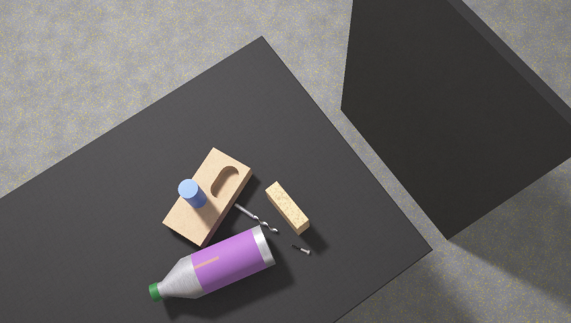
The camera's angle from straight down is 19°.
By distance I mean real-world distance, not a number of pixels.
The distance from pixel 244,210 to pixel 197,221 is 3.2 inches.
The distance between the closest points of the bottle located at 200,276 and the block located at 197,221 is 0.3 inches.
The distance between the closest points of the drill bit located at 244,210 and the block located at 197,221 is 0.2 inches.
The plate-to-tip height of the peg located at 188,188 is 2.7 inches.
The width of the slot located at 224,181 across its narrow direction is 1.3 inches.
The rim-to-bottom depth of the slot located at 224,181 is 0.7 inches.
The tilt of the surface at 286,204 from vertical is 90°.
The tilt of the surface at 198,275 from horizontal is 15°.
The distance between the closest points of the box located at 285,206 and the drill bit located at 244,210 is 0.9 inches.
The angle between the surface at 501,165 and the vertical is 0°.
